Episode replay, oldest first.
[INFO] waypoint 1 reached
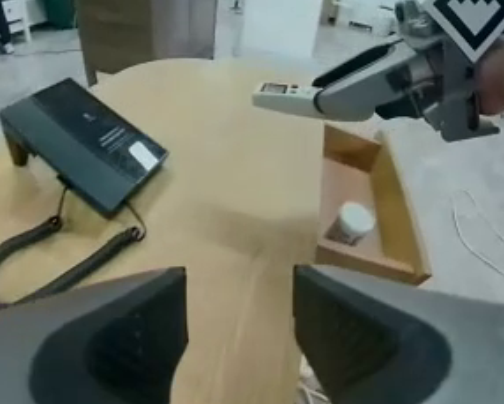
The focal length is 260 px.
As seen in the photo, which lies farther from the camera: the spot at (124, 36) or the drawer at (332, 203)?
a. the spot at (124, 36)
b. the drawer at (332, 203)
a
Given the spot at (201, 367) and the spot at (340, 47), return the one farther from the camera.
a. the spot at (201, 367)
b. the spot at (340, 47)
b
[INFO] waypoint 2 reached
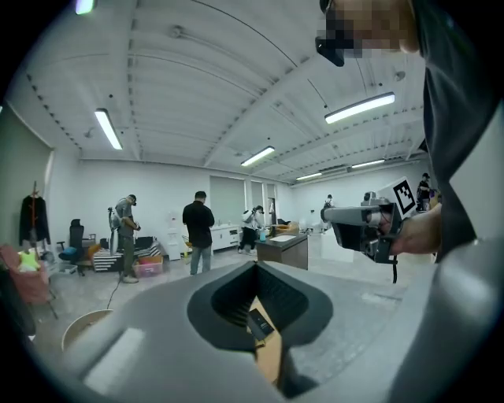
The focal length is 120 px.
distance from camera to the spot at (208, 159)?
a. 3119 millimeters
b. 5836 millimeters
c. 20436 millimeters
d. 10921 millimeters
a
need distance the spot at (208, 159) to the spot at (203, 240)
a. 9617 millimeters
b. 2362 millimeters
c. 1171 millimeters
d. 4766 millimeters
b
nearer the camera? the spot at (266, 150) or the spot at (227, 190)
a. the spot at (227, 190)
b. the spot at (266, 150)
b
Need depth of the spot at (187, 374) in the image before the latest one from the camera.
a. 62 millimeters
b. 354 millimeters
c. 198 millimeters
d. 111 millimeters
c
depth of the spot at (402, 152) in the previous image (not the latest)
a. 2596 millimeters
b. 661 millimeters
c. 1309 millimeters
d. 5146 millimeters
c
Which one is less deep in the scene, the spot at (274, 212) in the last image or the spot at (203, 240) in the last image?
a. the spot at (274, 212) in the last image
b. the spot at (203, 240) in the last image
b
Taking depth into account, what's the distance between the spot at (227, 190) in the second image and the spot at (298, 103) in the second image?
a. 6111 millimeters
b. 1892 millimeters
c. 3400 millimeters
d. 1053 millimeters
c
